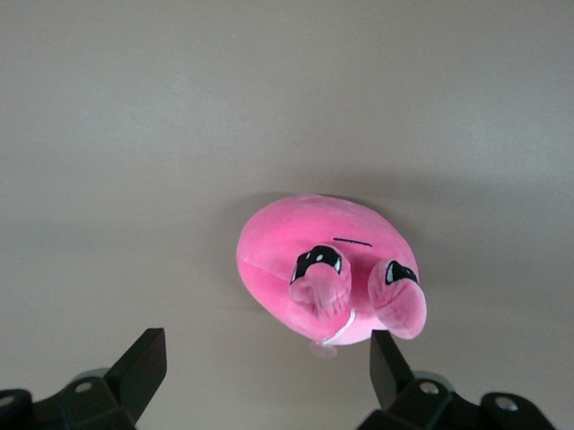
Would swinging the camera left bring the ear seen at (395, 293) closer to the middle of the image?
No
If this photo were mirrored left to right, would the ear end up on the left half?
Yes
